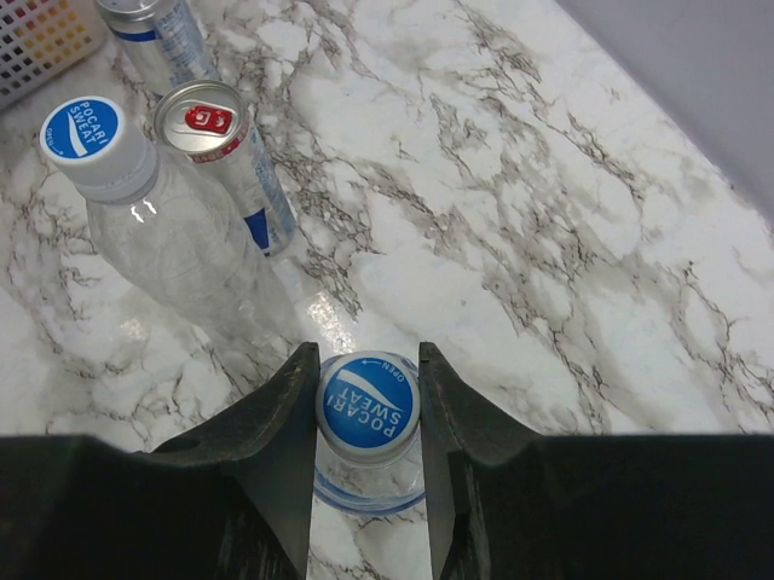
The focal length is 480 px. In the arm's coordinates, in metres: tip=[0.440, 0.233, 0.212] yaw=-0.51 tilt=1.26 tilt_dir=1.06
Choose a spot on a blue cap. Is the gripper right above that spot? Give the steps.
Blue cap: at (369, 389)
Spot straight below the gripper: (370, 355)
Offset right in the picture ≈ 0.000 m
Offset up in the picture ≈ -0.014 m
Picture right, in the arm's axes = (cos(yaw), sin(yaw)) = (cos(-0.51), sin(-0.51)) = (0.873, -0.488)
Picture up, in the arm's axes = (-sin(yaw), cos(yaw)) = (0.488, 0.873)
Move = offset right * picture right + offset up * picture up = 0.000 * (0.873, -0.488) + (-0.014) * (0.488, 0.873) = (-0.007, -0.012) m
New position = tip + move = (0.440, 0.233) + (-0.007, -0.012) = (0.433, 0.221) m
Distance to move = sqrt((-0.007)^2 + (-0.012)^2) = 0.014 m
Lined up (within 0.02 m)? 0.014 < 0.02, so yes
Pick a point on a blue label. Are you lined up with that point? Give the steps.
Blue label: at (85, 126)
Spot straight below the gripper: (370, 355)
Offset right in the picture ≈ -0.098 m
Offset up in the picture ≈ 0.076 m
Picture right, in the arm's axes = (cos(yaw), sin(yaw)) = (cos(-0.51), sin(-0.51)) = (0.873, -0.488)
Picture up, in the arm's axes = (-sin(yaw), cos(yaw)) = (0.488, 0.873)
Move = offset right * picture right + offset up * picture up = -0.098 * (0.873, -0.488) + 0.076 * (0.488, 0.873) = (-0.048, 0.114) m
New position = tip + move = (0.440, 0.233) + (-0.048, 0.114) = (0.392, 0.347) m
Distance to move = sqrt((-0.048)^2 + 0.114^2) = 0.124 m
Lined up (within 0.02 m)? 0.124 >= 0.02, so no
